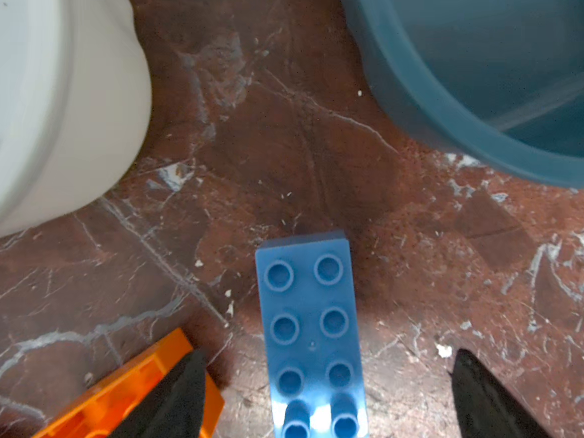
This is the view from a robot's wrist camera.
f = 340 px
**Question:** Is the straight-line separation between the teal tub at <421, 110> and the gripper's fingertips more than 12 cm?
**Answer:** no

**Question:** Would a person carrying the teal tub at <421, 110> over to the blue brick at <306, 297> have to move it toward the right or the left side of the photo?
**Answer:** left

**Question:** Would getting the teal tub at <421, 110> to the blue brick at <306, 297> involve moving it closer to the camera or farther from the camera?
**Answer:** farther

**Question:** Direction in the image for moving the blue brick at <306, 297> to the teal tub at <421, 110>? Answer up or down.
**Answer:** up

